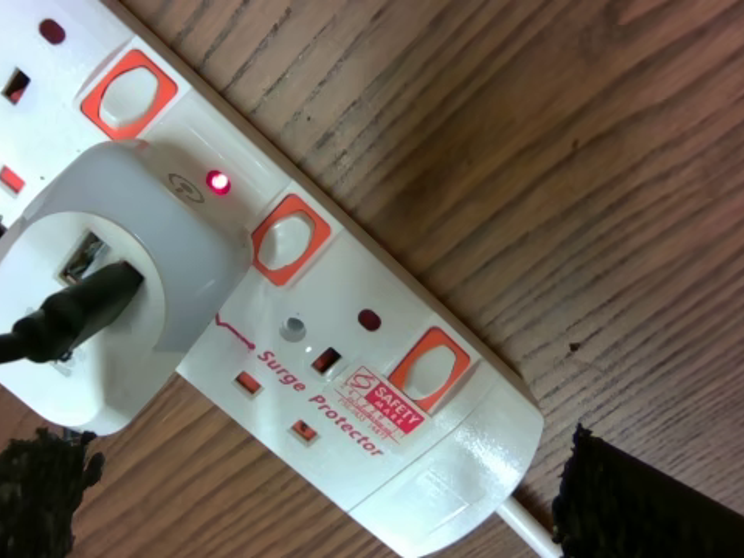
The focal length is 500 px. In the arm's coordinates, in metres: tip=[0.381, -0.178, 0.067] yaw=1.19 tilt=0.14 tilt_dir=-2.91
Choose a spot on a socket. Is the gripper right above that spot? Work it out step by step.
Socket: pixel (346, 357)
Spot straight below the gripper: (339, 351)
Offset right in the picture ≈ 0.002 m
Offset up in the picture ≈ -0.001 m
Picture right, in the arm's axes = (cos(yaw), sin(yaw)) = (cos(1.19), sin(1.19)) = (0.372, 0.928)
Picture up, in the arm's axes = (-sin(yaw), cos(yaw)) = (-0.928, 0.372)
Move = offset right × picture right + offset up × picture up = 0.002 × (0.372, 0.928) + (-0.001) × (-0.928, 0.372) = (0.002, 0.001) m
New position = tip + move = (0.381, -0.178) + (0.002, 0.001) = (0.383, -0.177) m
Length of the move = √(0.002² + 0.001²) = 0.002 m
Lined up (within 0.02 m)? 0.002 < 0.02, so yes
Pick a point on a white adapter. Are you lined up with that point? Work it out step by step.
White adapter: pixel (168, 225)
Spot straight below the gripper: (339, 351)
Offset right in the picture ≈ -0.033 m
Offset up in the picture ≈ 0.040 m
Picture right, in the arm's axes = (cos(yaw), sin(yaw)) = (cos(1.19), sin(1.19)) = (0.372, 0.928)
Picture up, in the arm's axes = (-sin(yaw), cos(yaw)) = (-0.928, 0.372)
Move = offset right × picture right + offset up × picture up = -0.033 × (0.372, 0.928) + 0.040 × (-0.928, 0.372) = (-0.049, -0.016) m
New position = tip + move = (0.381, -0.178) + (-0.049, -0.016) = (0.332, -0.194) m
Length of the move = √((-0.049)² + (-0.016)²) = 0.052 m
Lined up (within 0.02 m)? 0.052 ≥ 0.02, so no
